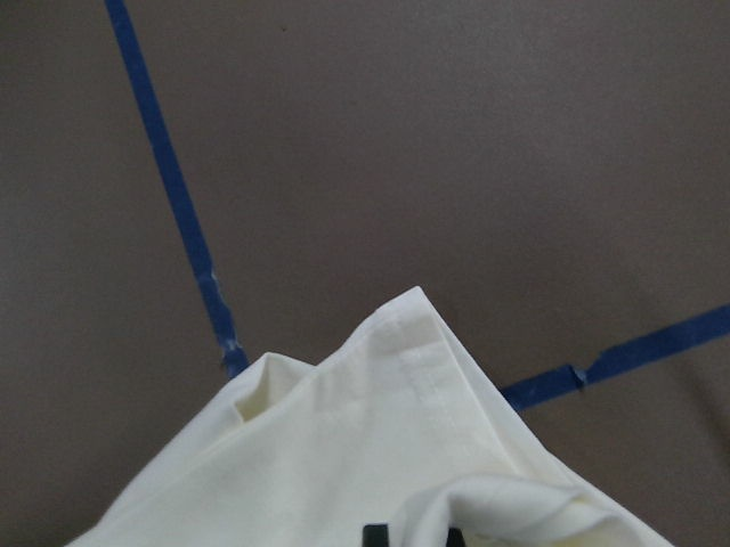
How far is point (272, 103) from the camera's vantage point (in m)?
0.241

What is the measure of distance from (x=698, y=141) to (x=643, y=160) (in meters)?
0.021

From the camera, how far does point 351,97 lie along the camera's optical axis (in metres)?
0.233

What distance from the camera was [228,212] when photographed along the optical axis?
239 mm

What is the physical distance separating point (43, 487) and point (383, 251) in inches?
7.47

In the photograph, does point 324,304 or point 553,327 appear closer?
point 553,327

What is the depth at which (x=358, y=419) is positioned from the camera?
8.02 inches

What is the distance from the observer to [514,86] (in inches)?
8.60

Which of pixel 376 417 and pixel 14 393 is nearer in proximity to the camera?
pixel 376 417

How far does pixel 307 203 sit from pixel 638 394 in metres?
0.152

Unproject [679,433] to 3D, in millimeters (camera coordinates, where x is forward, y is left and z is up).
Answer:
(190, -113, -59)

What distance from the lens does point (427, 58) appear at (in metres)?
0.228

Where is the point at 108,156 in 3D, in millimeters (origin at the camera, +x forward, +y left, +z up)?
(256, 125, 56)

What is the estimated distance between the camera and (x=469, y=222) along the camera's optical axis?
216 mm

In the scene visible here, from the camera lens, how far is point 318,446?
8.05 inches

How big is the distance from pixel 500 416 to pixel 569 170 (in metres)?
0.100

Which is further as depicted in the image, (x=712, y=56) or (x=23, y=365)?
(x=23, y=365)

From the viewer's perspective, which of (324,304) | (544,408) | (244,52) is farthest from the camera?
(244,52)

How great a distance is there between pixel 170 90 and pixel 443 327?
17.2cm

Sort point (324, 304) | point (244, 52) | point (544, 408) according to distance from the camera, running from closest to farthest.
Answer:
point (544, 408) → point (324, 304) → point (244, 52)

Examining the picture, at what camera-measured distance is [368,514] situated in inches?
7.68

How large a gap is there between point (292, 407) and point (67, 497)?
121 millimetres

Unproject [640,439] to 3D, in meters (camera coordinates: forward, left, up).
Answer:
(0.193, -0.100, -0.061)
